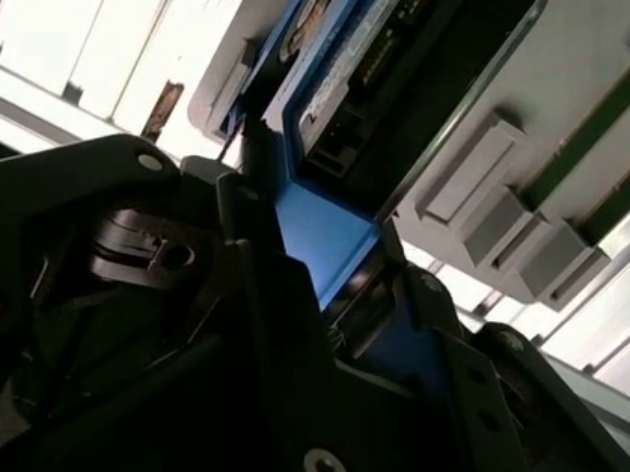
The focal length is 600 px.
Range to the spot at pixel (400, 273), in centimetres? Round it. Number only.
13
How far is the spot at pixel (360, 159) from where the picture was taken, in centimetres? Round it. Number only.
13
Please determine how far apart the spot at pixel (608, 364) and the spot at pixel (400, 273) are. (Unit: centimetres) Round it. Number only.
28
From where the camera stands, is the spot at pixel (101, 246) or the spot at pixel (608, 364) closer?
spot at pixel (101, 246)
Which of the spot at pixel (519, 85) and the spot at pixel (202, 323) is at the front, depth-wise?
spot at pixel (202, 323)
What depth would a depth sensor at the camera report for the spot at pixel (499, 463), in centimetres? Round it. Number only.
8
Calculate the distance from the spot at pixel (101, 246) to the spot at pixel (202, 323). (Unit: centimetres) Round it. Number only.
2
